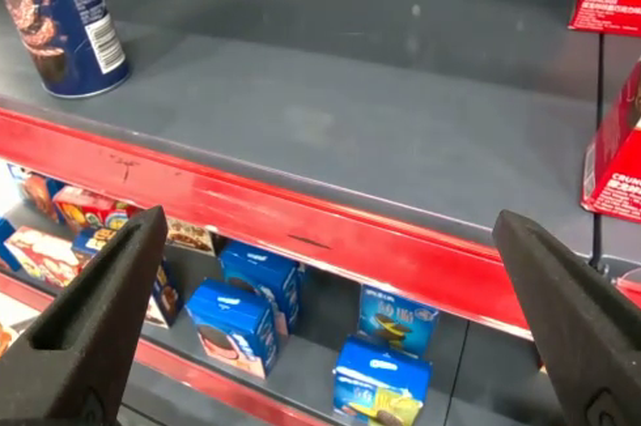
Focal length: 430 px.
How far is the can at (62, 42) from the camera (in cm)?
29.8
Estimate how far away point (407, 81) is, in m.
0.311
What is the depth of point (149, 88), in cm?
33.0
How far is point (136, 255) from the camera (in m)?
0.099
